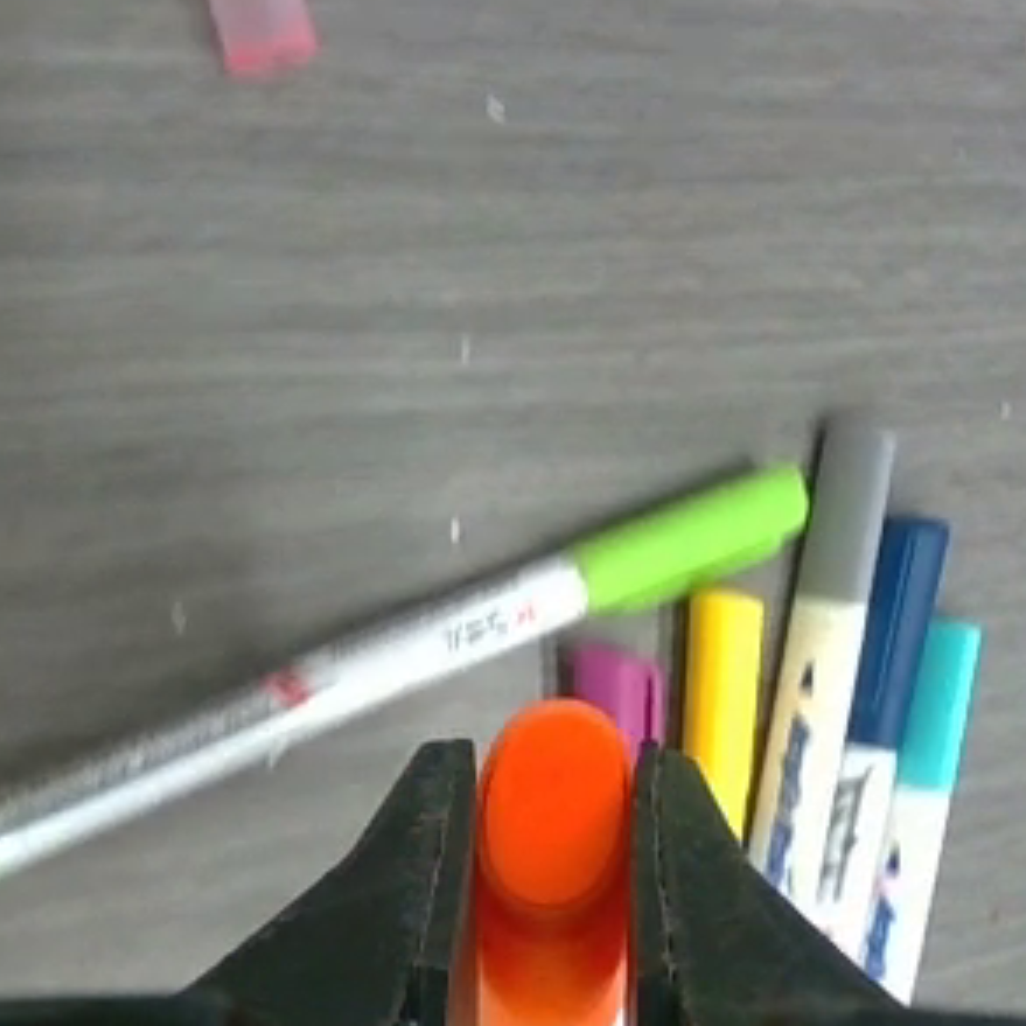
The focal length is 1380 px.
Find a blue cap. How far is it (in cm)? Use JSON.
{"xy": [915, 544], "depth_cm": 23.4}
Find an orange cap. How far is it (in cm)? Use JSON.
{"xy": [555, 775], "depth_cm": 12.7}
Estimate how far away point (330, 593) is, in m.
0.203
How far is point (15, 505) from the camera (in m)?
0.183
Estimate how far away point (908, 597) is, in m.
0.235
